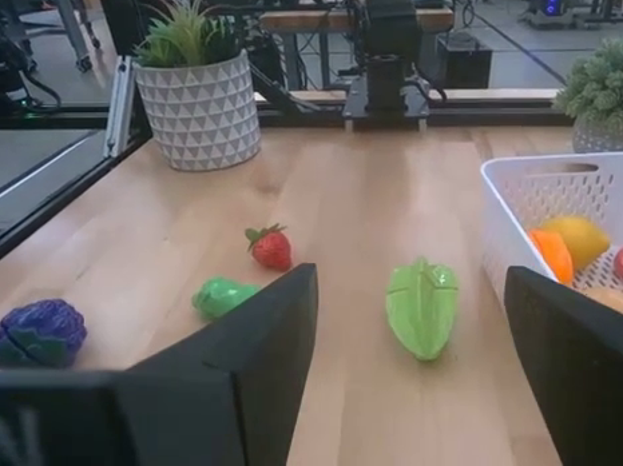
[request] If you packed items into a bag while scanning the picture left to right, would the lemon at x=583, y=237 go in after the strawberry at x=269, y=247?
[reply] Yes
[request] If the arm must stay on the far side of the lemon from the strawberry at x=269, y=247, which side of the lemon should it be on, left or right?
[reply] Right
